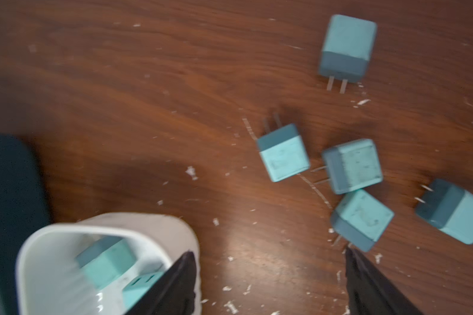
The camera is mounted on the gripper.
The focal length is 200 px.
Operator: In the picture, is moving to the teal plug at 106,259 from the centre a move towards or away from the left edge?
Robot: towards
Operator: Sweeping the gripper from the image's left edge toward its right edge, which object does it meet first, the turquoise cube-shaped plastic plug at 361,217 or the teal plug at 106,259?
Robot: the teal plug
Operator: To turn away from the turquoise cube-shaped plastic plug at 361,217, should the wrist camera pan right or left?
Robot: left
